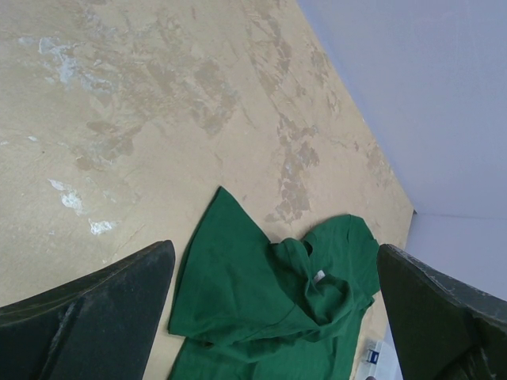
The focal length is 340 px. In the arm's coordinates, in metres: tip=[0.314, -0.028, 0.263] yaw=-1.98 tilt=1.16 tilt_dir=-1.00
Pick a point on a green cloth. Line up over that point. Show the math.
Green cloth: pixel (267, 321)
Spot straight below the gripper: (58, 221)
Gap right in the picture ≈ 0.201 m
Gap up in the picture ≈ -0.126 m
Picture right, in the arm's axes = (cos(yaw), sin(yaw)) = (cos(-1.98), sin(-1.98)) = (-0.398, -0.917)
Picture up, in the arm's axes = (-sin(yaw), cos(yaw)) = (0.917, -0.398)
Move = gap right * picture right + gap up * picture up = 0.201 * (-0.398, -0.917) + (-0.126) * (0.917, -0.398) = (-0.196, -0.134) m
Goal = tip + move = (0.314, -0.028) + (-0.196, -0.134) = (0.118, -0.162) m
Length of the move = sqrt((-0.196)^2 + (-0.134)^2) = 0.237 m
Lined up before the move (within 0.02 m)? 0.237 >= 0.02, so no
